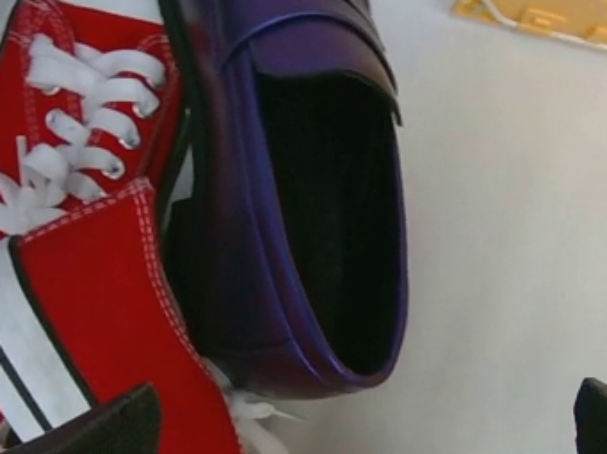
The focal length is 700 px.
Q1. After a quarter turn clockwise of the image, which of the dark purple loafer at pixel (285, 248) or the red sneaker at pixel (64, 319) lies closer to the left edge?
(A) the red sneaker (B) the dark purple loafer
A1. A

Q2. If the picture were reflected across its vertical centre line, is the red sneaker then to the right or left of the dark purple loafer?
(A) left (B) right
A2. B

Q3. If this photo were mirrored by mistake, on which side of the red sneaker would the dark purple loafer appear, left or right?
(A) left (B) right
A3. A

